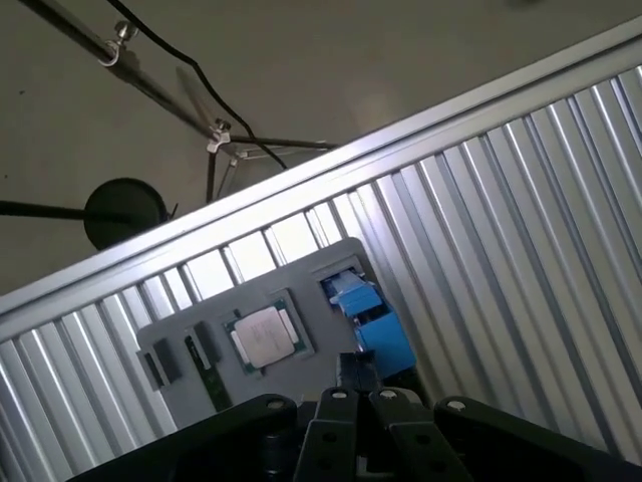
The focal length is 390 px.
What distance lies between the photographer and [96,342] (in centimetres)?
33.8

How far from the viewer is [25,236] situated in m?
1.17

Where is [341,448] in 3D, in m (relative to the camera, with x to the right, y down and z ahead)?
(0.004, 0.042, 0.080)

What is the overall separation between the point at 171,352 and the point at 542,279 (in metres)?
0.32

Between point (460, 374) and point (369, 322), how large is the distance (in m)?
0.20

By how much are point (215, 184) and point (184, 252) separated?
30.16 inches

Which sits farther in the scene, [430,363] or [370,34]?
[370,34]

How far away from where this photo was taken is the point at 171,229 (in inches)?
13.12

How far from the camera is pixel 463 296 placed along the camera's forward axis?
33.3 centimetres

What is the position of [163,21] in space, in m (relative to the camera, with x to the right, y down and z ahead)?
(-0.466, -0.646, 1.133)

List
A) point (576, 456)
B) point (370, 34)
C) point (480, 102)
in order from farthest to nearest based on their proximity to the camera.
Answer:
point (370, 34)
point (480, 102)
point (576, 456)

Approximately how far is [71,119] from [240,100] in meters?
0.50

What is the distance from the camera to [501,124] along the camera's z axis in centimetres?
33.0

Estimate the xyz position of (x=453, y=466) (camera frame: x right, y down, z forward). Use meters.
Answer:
(0.025, 0.043, 0.075)

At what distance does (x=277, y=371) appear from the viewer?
12.92 inches

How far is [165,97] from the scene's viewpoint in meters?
0.54

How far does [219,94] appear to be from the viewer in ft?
3.73

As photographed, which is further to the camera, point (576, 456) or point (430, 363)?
point (430, 363)

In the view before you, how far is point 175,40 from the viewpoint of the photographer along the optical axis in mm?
1135

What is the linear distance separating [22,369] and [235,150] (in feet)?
2.44

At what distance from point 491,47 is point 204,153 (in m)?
0.89

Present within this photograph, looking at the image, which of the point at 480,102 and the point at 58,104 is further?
the point at 58,104

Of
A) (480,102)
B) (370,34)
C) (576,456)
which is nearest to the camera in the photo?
(576,456)
